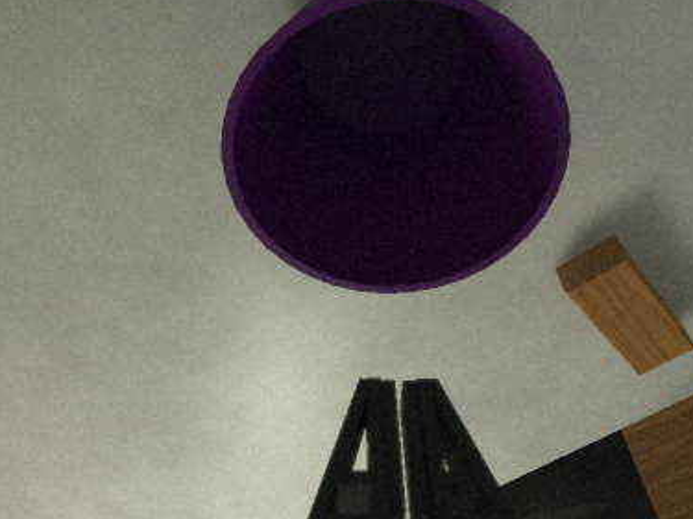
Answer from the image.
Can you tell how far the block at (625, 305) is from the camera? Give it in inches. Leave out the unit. 11.1
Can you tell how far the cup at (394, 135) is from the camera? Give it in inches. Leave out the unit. 9.5
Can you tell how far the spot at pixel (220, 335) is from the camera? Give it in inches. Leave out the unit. 12.4
